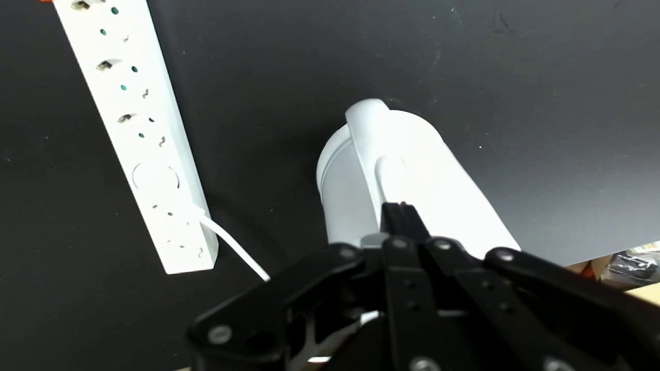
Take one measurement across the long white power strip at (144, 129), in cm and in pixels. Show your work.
Real size ~ 5.8 cm
Opposite edges: (112, 143), (179, 115)
Size in the image = sqrt((179 - 112)**2 + (143 - 115)**2) = 73 px
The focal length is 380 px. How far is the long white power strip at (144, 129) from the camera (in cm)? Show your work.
Distance = focal length * real size / size in the image = 380 * 5.8 / 73 = 30.2 cm
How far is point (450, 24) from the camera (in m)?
0.32
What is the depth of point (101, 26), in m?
0.28
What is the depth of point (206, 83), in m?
0.33
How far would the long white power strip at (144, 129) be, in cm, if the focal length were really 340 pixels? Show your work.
Distance = focal length * real size / size in the image = 340 * 5.8 / 73 = 27.0 cm
